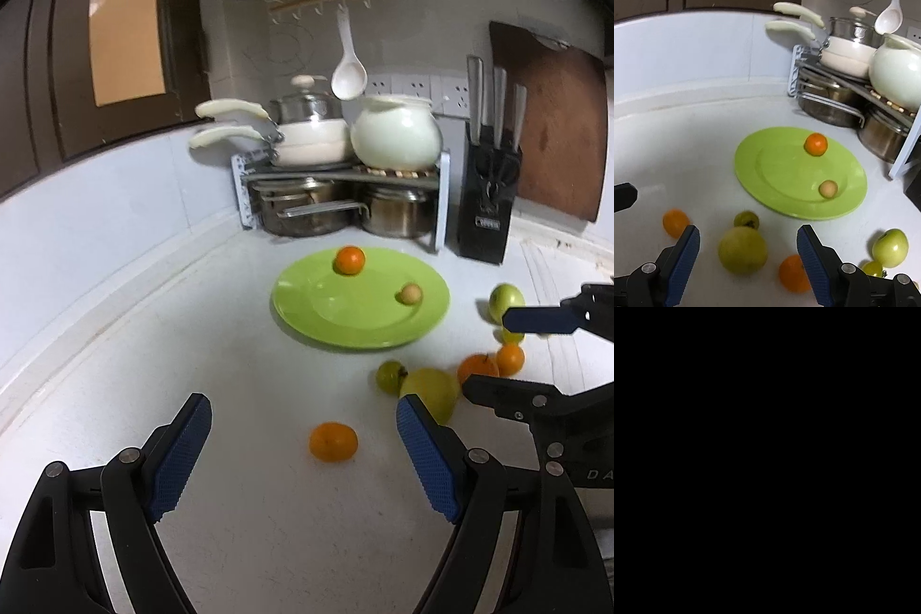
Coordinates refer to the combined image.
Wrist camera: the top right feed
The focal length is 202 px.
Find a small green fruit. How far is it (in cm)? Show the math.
Location: (746, 220)
Edges: (734, 217), (759, 221)
Span in pixels = √((759 − 734)² + (221 − 217)²) = 25 px
Real span ≈ 2.8 cm
Depth = focal length × real span / span in pixels = 202 × 2.8 / 25 = 22.6 cm
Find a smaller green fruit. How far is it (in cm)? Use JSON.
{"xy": [873, 268], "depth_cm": 17.6}
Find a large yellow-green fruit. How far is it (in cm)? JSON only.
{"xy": [742, 250], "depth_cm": 17.2}
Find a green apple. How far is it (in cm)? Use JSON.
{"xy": [890, 247], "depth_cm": 17.8}
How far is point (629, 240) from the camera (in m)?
0.208
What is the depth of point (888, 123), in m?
0.327
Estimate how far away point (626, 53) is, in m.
0.360
